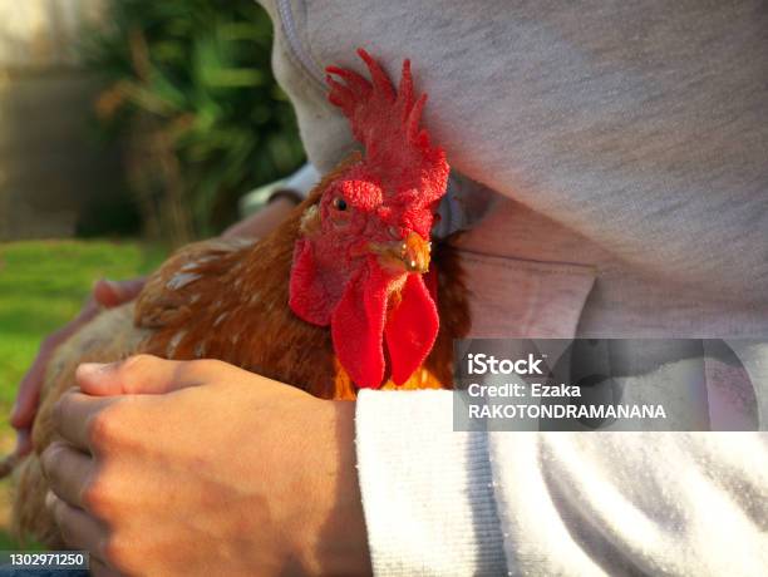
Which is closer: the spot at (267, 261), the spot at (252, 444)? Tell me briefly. The nearer one is the spot at (252, 444).
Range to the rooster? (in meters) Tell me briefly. Somewhere near 0.683 meters.
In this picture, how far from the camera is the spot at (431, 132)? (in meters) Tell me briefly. Depth: 0.648 meters.
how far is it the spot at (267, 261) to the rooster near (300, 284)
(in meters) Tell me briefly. They're about 0.037 meters apart.
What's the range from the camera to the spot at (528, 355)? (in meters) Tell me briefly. The depth is 0.659 meters.
